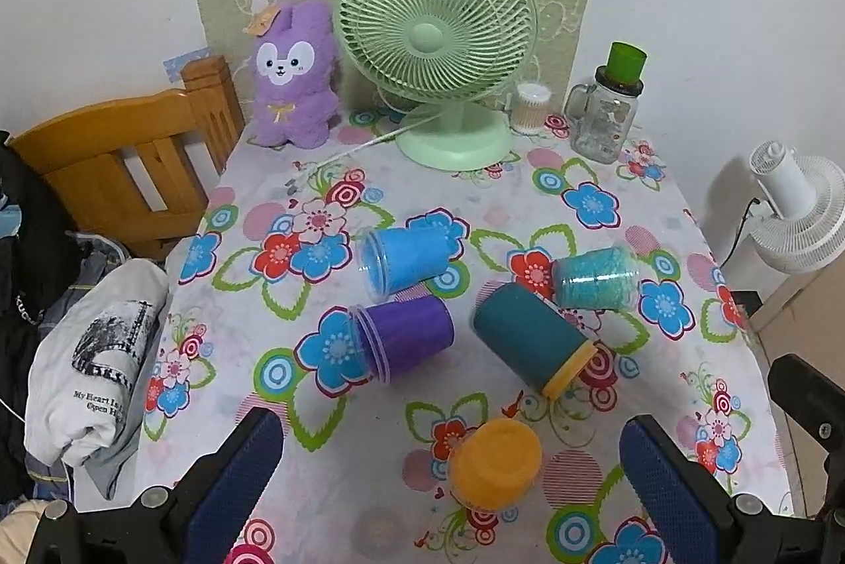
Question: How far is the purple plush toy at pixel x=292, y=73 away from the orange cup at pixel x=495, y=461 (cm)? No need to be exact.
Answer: 54 cm.

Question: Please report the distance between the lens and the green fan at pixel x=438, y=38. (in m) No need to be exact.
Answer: 0.35 m.

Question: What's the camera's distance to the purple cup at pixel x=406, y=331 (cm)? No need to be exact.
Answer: 34 cm.

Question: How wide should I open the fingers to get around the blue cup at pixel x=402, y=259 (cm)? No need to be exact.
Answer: 6 cm.

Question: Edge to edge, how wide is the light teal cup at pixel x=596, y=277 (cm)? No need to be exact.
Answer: 6 cm.

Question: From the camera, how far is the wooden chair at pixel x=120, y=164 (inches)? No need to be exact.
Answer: 24 in.

